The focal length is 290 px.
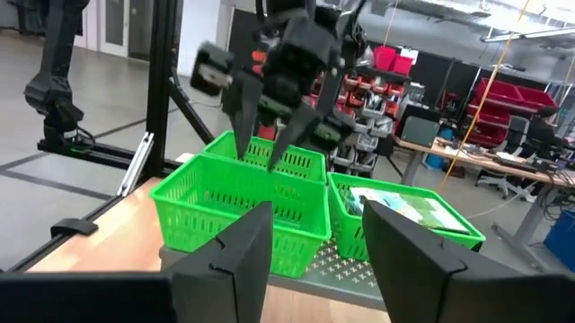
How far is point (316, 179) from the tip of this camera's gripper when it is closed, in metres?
0.269

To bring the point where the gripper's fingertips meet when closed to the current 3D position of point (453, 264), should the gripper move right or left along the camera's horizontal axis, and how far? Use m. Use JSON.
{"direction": "right", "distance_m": 0.024}

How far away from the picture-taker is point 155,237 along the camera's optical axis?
1.632 feet

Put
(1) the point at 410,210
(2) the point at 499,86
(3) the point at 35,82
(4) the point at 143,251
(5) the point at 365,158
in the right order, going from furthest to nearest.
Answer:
(2) the point at 499,86, (5) the point at 365,158, (3) the point at 35,82, (4) the point at 143,251, (1) the point at 410,210

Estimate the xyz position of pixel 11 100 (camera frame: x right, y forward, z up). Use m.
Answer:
(-3.001, 3.079, 0.668)

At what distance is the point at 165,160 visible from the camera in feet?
2.384

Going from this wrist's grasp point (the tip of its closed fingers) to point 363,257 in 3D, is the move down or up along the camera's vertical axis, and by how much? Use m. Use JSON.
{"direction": "down", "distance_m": 0.081}

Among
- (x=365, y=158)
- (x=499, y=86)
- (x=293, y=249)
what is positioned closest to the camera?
(x=293, y=249)

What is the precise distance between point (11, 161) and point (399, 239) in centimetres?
283.6

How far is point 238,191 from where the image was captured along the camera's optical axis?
1.125 ft

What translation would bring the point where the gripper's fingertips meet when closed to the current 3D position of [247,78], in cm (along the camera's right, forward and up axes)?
(-5.1, 17.1, 10.0)

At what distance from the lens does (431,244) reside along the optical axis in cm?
6.9

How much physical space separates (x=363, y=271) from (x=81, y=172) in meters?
2.484

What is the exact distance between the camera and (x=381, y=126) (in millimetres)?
2134

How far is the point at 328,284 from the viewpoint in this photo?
0.866ft

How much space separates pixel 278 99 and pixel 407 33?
4.804 metres

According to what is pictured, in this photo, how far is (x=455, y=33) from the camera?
4.216 metres

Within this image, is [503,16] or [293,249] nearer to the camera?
[293,249]

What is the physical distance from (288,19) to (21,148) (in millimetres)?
2888

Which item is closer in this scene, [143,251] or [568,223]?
[143,251]

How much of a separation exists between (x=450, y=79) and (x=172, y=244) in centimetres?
478.0

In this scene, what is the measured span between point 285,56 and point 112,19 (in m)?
5.756

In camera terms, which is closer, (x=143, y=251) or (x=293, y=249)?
(x=293, y=249)

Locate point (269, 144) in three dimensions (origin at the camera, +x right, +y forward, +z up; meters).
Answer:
(-0.028, 0.432, 0.028)

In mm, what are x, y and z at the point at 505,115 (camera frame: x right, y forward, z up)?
(2866, 3776, 629)

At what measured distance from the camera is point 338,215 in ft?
0.987

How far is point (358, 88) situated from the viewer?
2.113m
